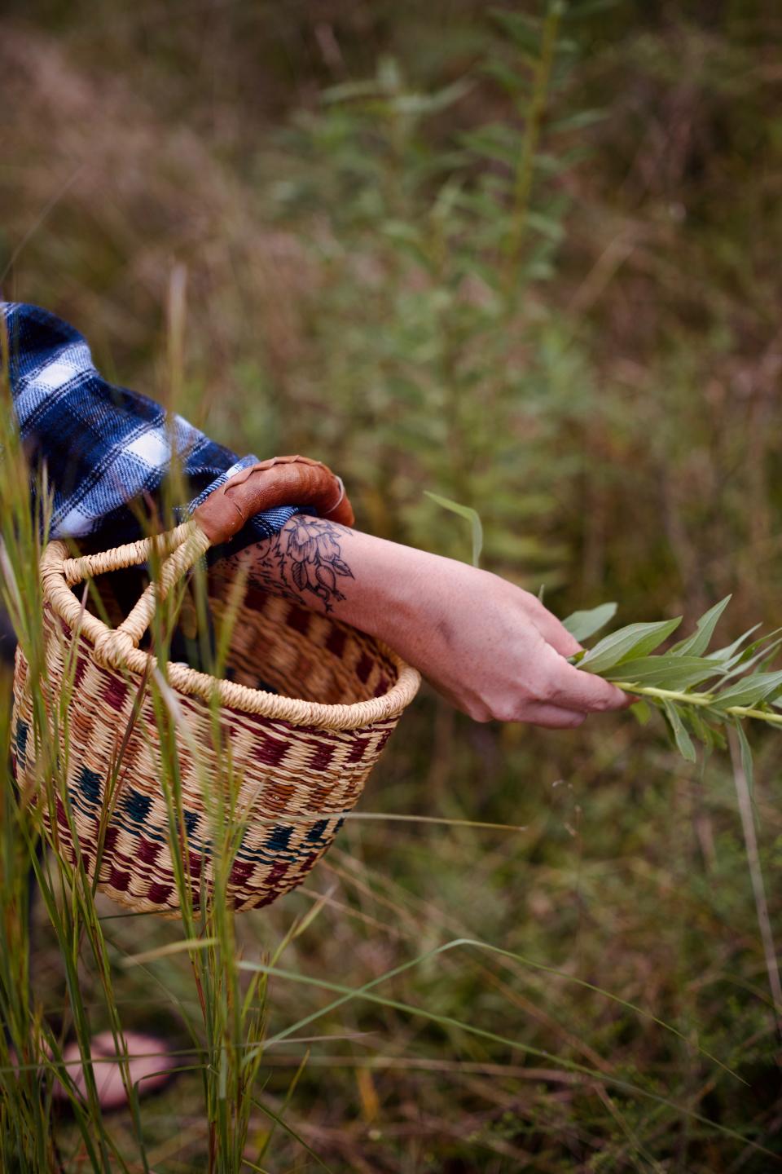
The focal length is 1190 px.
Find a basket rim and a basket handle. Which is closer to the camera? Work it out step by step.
Basket rim: at (213, 686), depth ≈ 69.9 cm
Basket handle: at (213, 533), depth ≈ 81.7 cm
Compare the depths: 69.9 < 81.7
Closer: basket rim
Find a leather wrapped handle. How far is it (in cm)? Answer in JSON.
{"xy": [272, 494], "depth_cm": 85.0}
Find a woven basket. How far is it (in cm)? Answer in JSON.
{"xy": [256, 725], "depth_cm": 76.0}
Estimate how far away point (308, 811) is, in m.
0.811
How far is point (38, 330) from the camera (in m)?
0.941
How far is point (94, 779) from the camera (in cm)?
80.9
